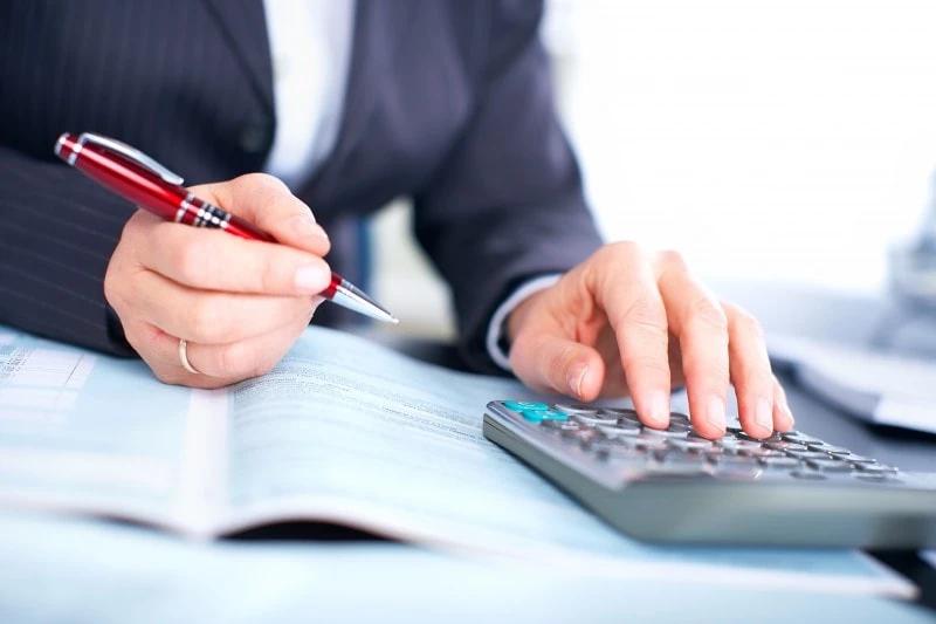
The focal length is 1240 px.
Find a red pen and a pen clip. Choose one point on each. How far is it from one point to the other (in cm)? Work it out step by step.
Red pen: pixel (179, 203), depth: about 42.5 cm
Pen clip: pixel (131, 156), depth: about 42.7 cm
Gap across the image: about 2.3 cm
Depth gap = 42.7 - 42.5 = 0.2 cm
Straight-line distance = sqrt(gap across the image^2 + depth gap^2) = sqrt(2.3^2 + 0.2^2) = 2.3 cm
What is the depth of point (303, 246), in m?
0.431
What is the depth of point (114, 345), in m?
0.492
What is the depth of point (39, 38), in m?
0.640
